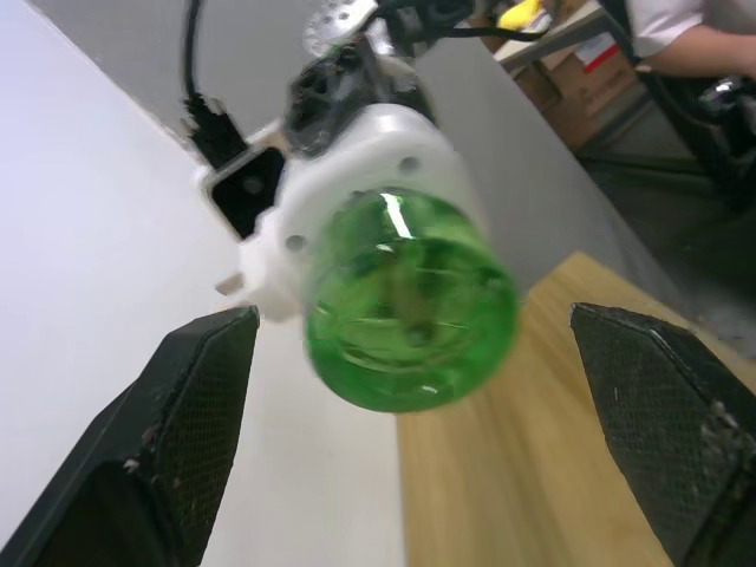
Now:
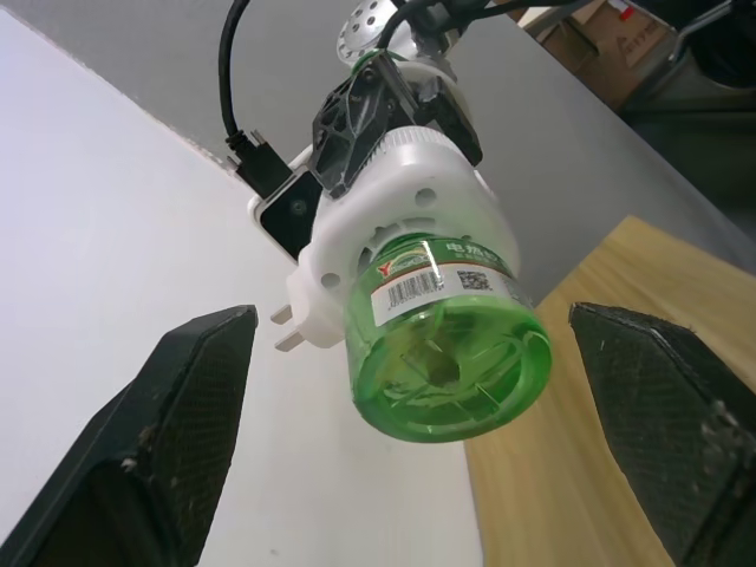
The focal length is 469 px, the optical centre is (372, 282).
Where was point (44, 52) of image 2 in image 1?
out of view
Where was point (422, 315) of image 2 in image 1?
moved
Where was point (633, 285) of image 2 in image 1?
hidden
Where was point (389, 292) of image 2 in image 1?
moved
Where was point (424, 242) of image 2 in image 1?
moved
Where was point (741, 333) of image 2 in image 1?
hidden
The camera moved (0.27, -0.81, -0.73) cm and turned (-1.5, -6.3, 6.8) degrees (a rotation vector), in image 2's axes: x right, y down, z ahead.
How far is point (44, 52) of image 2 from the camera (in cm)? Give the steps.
Match in image 1: out of view, so can't triangulate
Depth ≈ 62.7 cm
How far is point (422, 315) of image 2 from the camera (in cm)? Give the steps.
Match in image 1: it moved, so can't triangulate
Depth ≈ 9.0 cm
